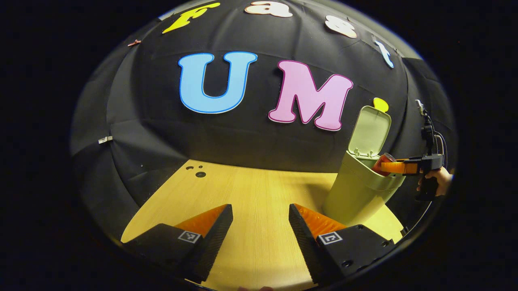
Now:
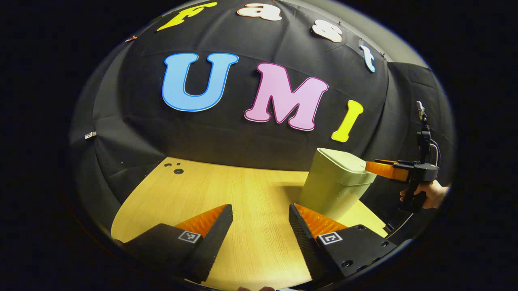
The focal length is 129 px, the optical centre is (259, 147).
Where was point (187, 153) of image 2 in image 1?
[209, 156]
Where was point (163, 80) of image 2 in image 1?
[179, 82]
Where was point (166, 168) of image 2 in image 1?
[188, 171]
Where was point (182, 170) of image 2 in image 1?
[204, 173]
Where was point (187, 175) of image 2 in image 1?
[209, 178]
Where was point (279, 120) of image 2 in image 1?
[305, 120]
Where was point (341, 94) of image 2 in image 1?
[366, 92]
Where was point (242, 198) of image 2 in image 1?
[266, 202]
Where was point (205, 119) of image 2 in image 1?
[227, 120]
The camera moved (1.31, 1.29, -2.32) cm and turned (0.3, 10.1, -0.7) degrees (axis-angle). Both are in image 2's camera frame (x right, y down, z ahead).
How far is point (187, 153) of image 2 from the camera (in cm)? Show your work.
In image 1: (209, 156)
Lens distortion: too large to triangulate
Estimated depth ≈ 59.7 cm
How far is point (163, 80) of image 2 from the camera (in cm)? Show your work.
In image 1: (179, 82)
Lens distortion: too large to triangulate
Estimated depth ≈ 35.4 cm
